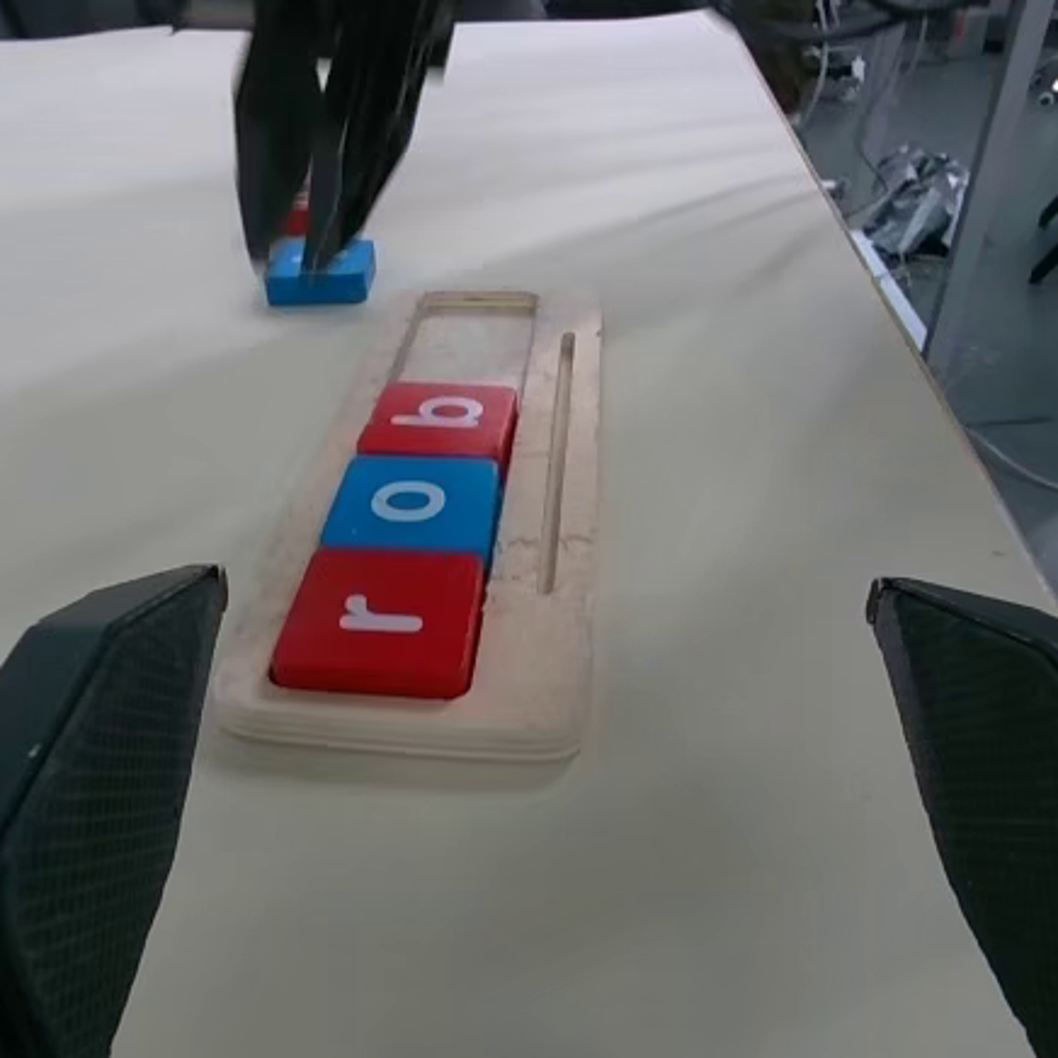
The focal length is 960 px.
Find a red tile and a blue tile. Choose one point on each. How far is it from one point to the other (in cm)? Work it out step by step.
Red tile: at (382, 619), depth ~ 14.6 cm
Blue tile: at (399, 503), depth ~ 17.1 cm
Difference across the image ~ 1.9 cm
Depth difference = 17.1 - 14.6 = 2.5 cm
Distance = sqrt(difference across the image**2 + depth difference**2) = sqrt(1.9**2 + 2.5**2) = 3.1 cm
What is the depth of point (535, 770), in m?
0.139
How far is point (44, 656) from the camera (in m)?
0.071
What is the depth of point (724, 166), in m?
0.365
